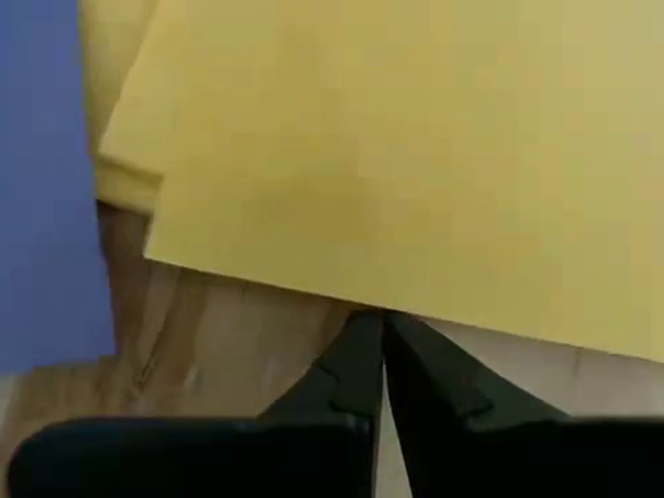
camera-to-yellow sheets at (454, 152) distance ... 108 mm
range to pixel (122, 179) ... 90 mm
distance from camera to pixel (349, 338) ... 85 mm
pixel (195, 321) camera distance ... 93 mm
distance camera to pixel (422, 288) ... 107 mm
